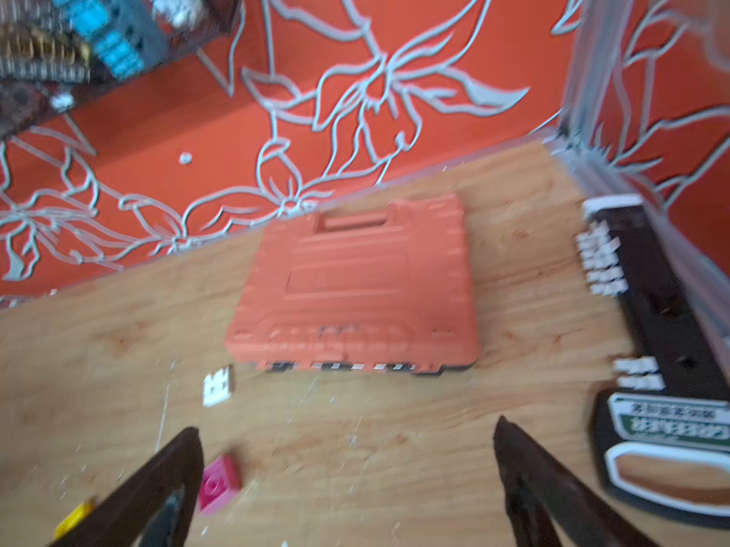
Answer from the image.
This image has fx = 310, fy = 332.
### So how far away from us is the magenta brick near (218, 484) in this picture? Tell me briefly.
Somewhere near 290 mm.

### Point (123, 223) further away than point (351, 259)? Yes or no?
Yes

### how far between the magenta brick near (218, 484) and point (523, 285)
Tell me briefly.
Around 361 mm.

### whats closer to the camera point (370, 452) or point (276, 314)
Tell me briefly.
point (370, 452)

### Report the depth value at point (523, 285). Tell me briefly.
Roughly 342 mm.

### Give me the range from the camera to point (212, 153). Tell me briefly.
It's roughly 498 mm from the lens.

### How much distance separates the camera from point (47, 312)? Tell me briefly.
It's about 571 mm away.

